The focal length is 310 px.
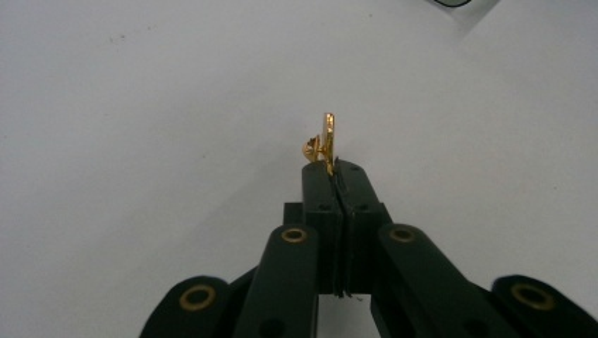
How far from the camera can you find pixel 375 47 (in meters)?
0.17

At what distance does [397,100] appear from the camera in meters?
0.16

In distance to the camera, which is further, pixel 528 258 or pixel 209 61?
pixel 209 61

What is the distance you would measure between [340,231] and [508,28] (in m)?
0.19

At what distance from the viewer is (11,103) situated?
0.471 feet

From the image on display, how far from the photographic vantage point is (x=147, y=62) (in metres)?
0.16

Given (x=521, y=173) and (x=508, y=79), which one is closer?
(x=521, y=173)

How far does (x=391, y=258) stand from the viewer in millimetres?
64

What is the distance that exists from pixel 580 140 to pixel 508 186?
0.05m

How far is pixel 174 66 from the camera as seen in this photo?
16.0 cm

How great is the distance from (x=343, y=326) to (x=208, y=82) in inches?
5.01

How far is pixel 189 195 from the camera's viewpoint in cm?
12.7

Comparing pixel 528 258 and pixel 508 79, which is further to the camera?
pixel 508 79

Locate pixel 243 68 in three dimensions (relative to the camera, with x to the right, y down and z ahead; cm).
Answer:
(-3.0, -5.4, 16.2)

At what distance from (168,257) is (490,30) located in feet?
0.72

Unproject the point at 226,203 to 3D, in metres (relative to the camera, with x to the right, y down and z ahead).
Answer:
(-0.030, 0.014, 0.126)

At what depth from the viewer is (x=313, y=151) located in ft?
0.43

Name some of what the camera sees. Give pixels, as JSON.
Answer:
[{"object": "small gold pin", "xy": [325, 142]}]
